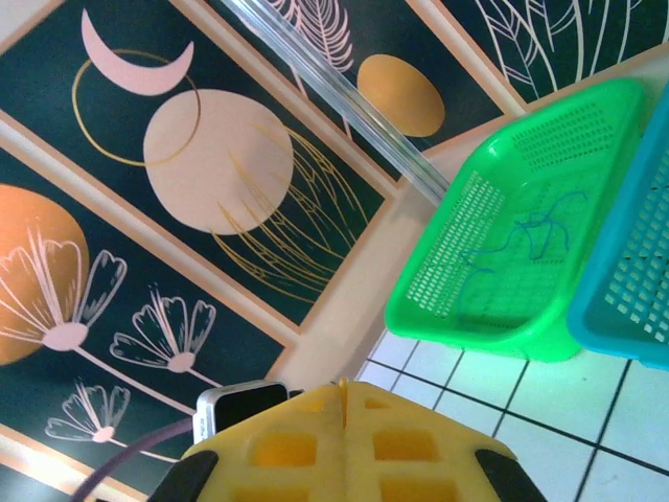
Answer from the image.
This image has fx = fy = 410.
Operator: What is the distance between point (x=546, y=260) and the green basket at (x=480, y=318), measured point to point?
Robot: 11.1 cm
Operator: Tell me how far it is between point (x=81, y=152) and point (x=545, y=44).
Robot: 66.7 cm
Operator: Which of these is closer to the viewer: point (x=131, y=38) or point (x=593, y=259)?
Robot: Point (x=593, y=259)
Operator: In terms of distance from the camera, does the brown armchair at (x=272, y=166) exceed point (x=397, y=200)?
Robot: I can't answer that: there isn't a brown armchair in the photo.
